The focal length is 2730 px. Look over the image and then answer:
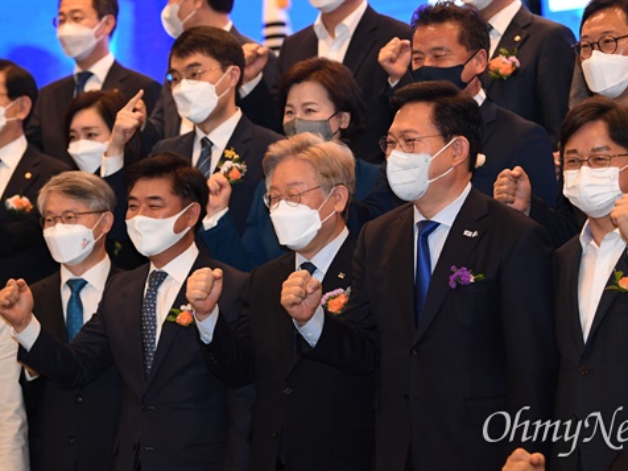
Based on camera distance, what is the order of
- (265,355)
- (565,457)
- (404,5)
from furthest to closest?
1. (404,5)
2. (265,355)
3. (565,457)

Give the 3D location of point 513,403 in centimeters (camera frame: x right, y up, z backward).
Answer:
(70, -59, -958)

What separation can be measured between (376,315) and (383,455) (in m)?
0.57

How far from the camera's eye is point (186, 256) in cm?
1186

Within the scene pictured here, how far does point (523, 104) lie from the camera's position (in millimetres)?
13040

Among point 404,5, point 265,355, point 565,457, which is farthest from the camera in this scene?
point 404,5

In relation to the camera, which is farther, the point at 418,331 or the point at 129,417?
the point at 129,417

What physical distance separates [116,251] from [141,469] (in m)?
2.52

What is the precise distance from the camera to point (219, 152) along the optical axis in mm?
13445

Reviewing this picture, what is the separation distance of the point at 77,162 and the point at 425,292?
4911 mm

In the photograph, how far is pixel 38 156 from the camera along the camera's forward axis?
14.6 m

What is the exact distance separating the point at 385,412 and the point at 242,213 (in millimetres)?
3013

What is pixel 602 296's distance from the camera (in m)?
9.56

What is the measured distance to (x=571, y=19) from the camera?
15.4 metres

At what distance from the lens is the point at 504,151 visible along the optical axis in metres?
11.5

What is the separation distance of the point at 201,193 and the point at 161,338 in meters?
0.96

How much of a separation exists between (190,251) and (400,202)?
1081 mm

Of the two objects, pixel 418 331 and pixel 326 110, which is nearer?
pixel 418 331

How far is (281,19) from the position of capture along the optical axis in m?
17.2

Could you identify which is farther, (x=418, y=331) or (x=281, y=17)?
(x=281, y=17)

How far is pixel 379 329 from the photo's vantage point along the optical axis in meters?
10.3

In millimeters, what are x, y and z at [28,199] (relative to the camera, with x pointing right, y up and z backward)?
(-1477, 184, -14100)

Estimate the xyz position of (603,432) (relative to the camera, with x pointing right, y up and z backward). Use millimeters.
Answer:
(992, -674, -9345)
